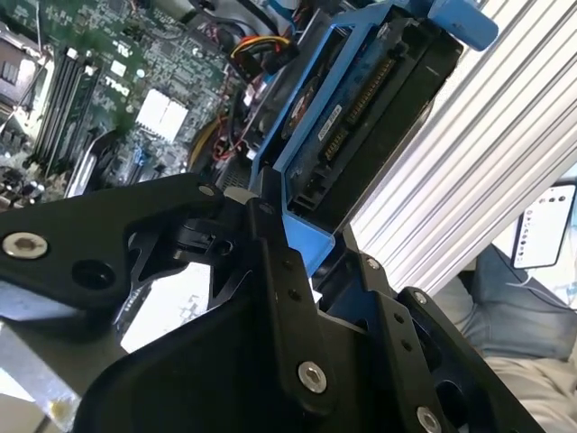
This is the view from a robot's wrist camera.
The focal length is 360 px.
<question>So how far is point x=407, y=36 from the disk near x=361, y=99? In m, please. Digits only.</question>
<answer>0.022</answer>
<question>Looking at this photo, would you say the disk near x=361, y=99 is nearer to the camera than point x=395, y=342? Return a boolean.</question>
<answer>False</answer>
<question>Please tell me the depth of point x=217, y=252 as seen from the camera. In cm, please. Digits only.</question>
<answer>10.5</answer>
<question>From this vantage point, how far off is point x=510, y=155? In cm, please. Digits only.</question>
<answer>42.5</answer>
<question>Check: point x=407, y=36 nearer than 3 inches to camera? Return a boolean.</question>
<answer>False</answer>
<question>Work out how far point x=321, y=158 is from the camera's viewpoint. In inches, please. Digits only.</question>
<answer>4.8</answer>
